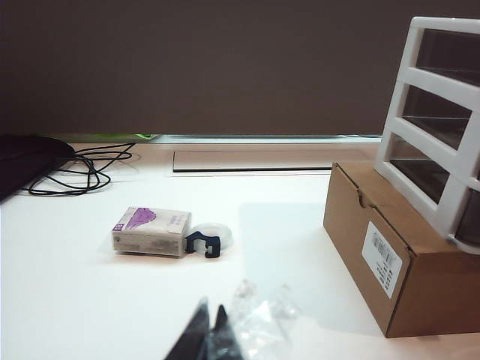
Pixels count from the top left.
Prompt: How much approach distance remains between the fingertips and the block?
Response: 23.6 cm.

Prompt: Check: the block lies to the left of the end effector? True or false?
Response: True.

Prompt: How much further along its pointing direction must the tool tip go to reach the level of the drawer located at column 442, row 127?
Response: 23.6 cm.

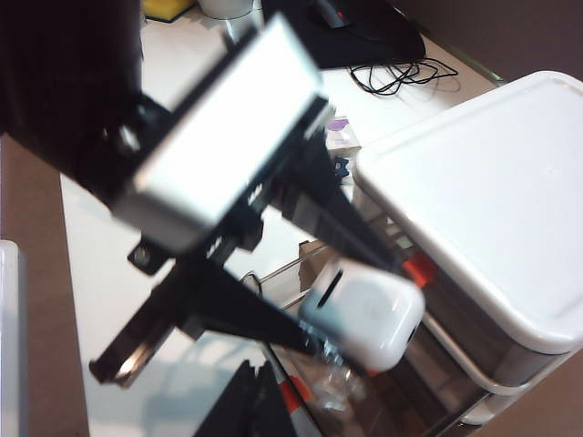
Prompt: How much approach distance remains between the fingertips and the earphone case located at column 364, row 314?
Response: 6.9 cm.

Prompt: Check: the earphone case lies to the left of the end effector? True or false?
Response: False.

